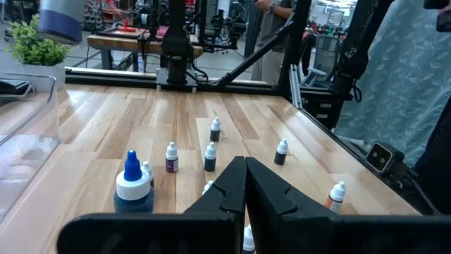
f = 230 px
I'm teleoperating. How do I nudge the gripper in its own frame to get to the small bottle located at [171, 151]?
Left 3.8in, down 3.7in, forward 8.6in.
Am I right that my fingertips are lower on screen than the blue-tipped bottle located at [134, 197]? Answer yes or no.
No.
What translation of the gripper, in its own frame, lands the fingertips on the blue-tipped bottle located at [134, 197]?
Left 3.5in, down 2.5in, forward 2.5in.
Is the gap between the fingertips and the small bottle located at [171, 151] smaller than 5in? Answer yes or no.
No.
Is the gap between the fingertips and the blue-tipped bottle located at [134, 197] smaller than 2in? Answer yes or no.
No.
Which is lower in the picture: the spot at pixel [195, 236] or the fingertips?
The spot at pixel [195, 236].
